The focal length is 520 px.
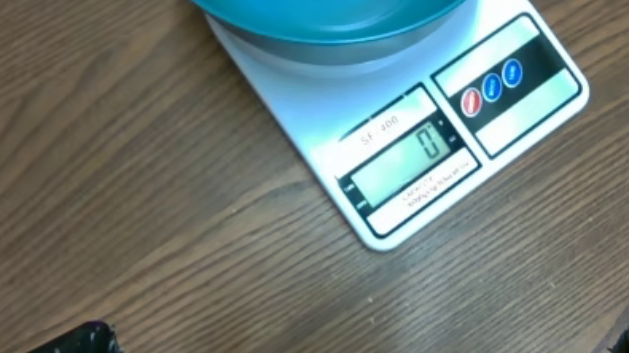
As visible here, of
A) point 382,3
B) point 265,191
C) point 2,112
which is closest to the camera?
point 382,3

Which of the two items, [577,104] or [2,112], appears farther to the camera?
[2,112]

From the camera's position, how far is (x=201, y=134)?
29.9 cm

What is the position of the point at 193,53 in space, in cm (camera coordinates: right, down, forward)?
(-6.9, -7.2, 30.9)

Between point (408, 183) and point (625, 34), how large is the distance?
0.164 metres

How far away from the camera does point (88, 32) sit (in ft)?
1.040

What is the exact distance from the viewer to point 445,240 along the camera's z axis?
0.902 feet

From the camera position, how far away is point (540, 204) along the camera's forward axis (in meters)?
0.274

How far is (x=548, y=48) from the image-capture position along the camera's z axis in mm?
271

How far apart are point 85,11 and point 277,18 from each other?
128mm

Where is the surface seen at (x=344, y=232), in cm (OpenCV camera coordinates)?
(1.7, 3.0, 28.1)

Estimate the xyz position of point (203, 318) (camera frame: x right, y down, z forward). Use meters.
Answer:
(-0.057, 0.074, 0.279)

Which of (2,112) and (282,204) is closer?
(282,204)

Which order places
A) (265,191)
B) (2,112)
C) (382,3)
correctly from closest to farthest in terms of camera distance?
(382,3), (265,191), (2,112)

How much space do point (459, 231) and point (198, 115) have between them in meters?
0.159

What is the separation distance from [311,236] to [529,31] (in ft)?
0.539

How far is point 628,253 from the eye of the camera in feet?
0.869

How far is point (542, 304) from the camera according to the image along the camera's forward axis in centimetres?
26.4

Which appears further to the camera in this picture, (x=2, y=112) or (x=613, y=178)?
(x=2, y=112)

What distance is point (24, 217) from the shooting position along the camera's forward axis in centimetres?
29.8

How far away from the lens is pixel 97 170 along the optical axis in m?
0.300

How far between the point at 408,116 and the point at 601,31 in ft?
0.443

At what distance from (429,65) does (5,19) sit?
9.81 inches
